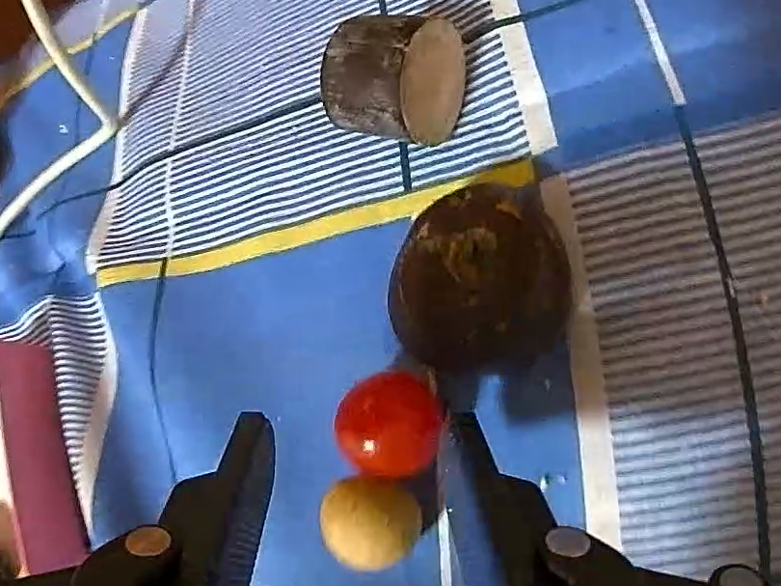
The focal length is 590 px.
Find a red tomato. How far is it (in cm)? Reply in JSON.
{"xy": [387, 417], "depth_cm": 13.1}
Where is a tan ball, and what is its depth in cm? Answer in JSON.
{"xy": [370, 522], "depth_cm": 12.7}
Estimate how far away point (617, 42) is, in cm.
14.0
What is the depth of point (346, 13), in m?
0.194
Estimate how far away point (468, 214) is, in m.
0.132
